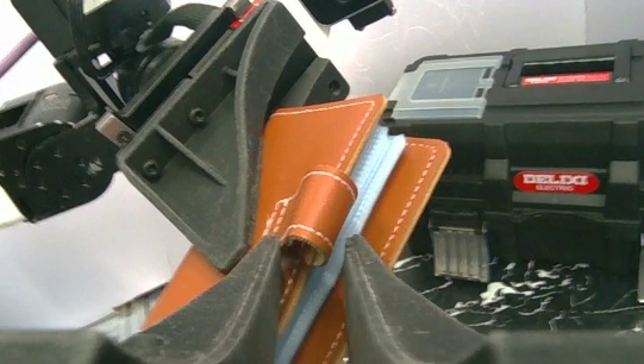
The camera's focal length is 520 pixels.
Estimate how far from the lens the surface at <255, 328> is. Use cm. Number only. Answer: 9.5
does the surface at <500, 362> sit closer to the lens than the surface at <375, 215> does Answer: yep
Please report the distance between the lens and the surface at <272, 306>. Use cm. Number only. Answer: 12.6
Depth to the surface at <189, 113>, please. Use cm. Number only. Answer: 21.3
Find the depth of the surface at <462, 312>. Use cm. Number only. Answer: 60.6
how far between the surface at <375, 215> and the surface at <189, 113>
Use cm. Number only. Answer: 9.9
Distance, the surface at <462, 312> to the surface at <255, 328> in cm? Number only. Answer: 55.5
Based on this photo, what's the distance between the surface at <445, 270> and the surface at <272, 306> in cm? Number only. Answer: 54.7
